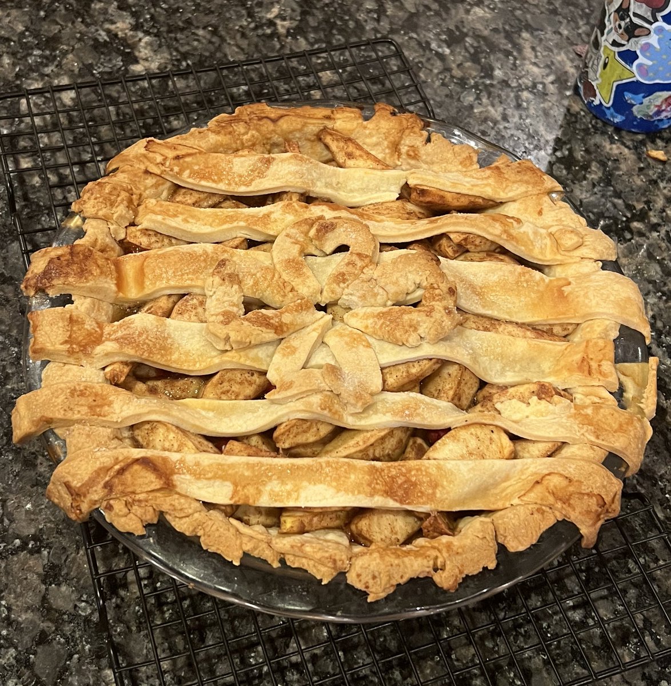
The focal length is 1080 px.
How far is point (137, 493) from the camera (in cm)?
39.5
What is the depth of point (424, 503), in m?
0.403
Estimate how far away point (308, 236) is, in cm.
46.0
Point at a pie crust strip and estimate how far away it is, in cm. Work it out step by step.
Pixel: (333, 411)
Edges: (16, 407), (646, 426)
Apparent size = sqrt((646 - 16)**2 + (426 - 407)**2) = 630 px
Real size ~ 24.3 cm
Depth = focal length * real size / apparent size = 1080 * 24.3 / 630 = 41.7 cm
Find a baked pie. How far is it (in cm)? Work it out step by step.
Pixel: (334, 349)
Edges: (31, 315), (651, 387)
Apparent size = sqrt((651 - 31)**2 + (387 - 315)**2) = 624 px
Real size ~ 25.2 cm
Depth = focal length * real size / apparent size = 1080 * 25.2 / 624 = 43.6 cm
